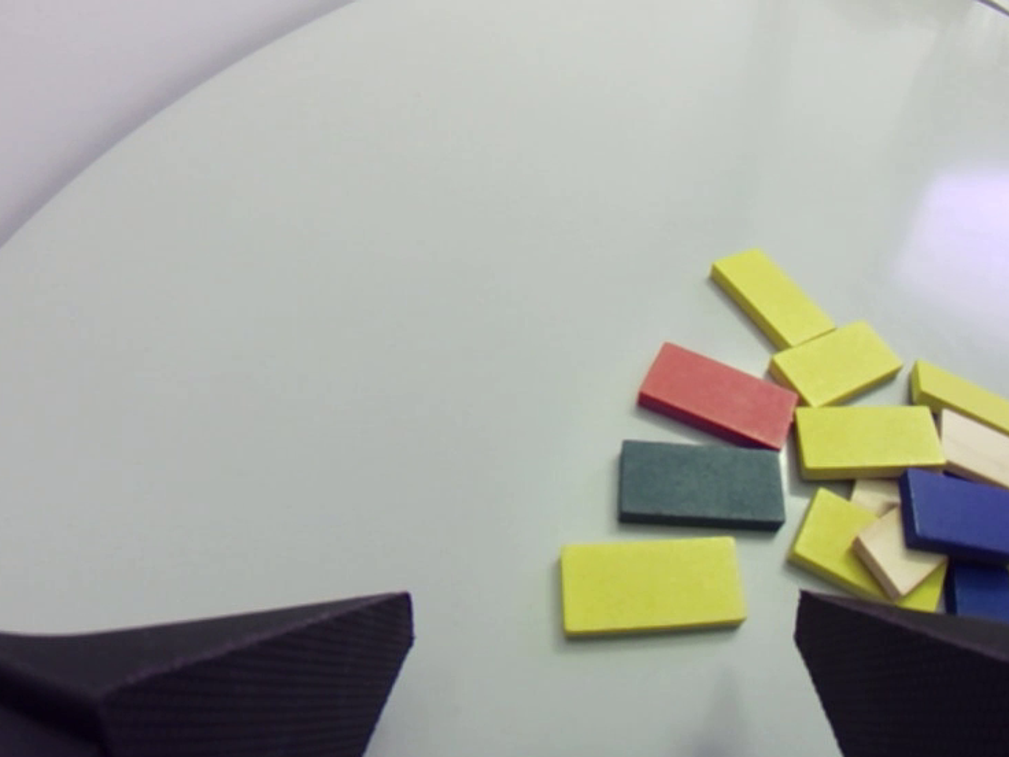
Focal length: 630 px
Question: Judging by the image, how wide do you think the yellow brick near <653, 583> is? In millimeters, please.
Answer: Roughly 22 mm.

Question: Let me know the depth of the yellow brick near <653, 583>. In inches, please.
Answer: Close to 5.5 in.

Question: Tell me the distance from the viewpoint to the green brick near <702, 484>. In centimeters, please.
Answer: That's 15.4 cm.

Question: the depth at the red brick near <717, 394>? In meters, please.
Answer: The red brick near <717, 394> sits about 0.169 m away.

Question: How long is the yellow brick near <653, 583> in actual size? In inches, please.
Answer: It measures roughly 1.6 in.

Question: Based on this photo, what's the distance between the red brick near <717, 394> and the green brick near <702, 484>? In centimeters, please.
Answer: ~2.9 cm

